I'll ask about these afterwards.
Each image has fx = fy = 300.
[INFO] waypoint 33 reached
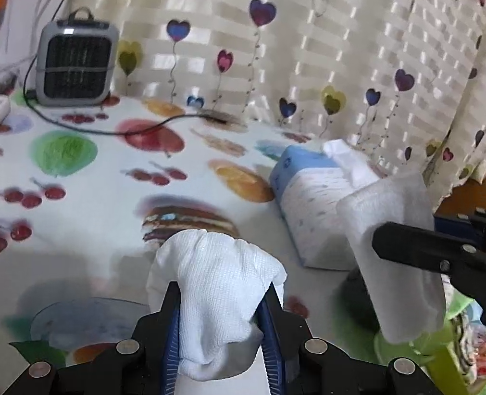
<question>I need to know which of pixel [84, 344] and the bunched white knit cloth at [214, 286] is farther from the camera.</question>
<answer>Pixel [84, 344].</answer>
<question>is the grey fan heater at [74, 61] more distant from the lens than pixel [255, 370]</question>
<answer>yes</answer>
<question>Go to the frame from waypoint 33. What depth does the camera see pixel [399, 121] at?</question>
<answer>The depth is 0.804 m.</answer>
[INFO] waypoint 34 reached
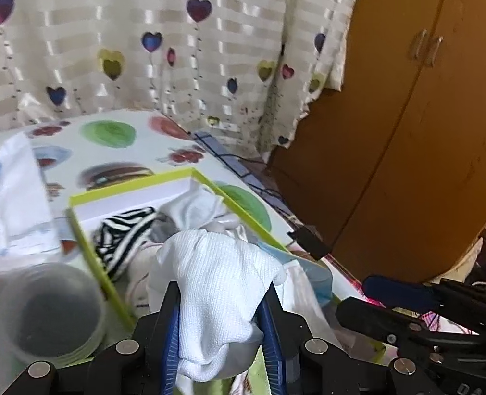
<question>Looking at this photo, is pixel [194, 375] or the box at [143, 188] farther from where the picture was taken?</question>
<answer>The box at [143, 188] is farther.</answer>
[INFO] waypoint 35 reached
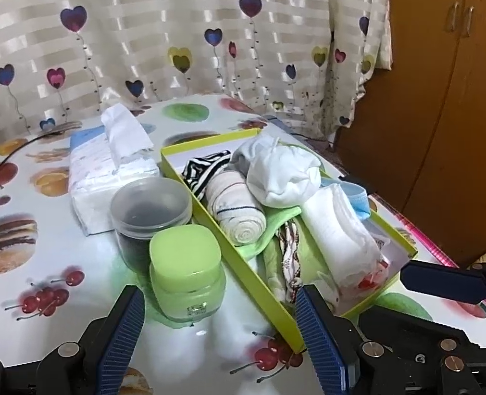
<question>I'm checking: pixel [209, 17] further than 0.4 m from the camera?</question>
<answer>yes</answer>
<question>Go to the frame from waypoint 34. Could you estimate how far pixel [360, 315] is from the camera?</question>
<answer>I'd say 0.146 m.</answer>
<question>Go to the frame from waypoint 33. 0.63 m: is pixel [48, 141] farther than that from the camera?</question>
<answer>no</answer>
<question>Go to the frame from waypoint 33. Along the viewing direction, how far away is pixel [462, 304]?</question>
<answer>0.246 m from the camera.</answer>
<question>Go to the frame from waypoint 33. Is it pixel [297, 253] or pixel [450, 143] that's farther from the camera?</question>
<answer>Farther: pixel [450, 143]</answer>
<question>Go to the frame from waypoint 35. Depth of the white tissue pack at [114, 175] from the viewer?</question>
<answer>Roughly 0.253 m.</answer>
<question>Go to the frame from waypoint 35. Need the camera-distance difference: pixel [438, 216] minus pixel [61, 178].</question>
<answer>About 0.517 m further away.</answer>
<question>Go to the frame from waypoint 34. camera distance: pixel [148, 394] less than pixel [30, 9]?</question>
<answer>yes</answer>
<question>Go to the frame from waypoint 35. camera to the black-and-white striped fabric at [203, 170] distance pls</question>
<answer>Close to 0.315 m.</answer>
